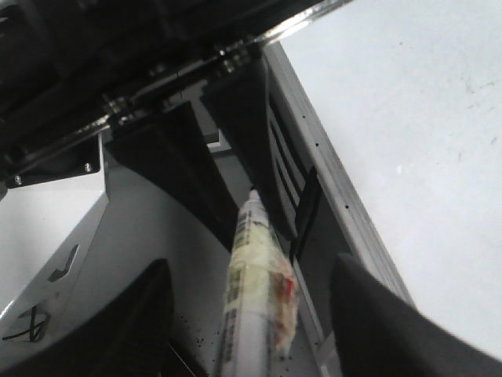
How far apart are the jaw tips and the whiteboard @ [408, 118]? 0.215 meters
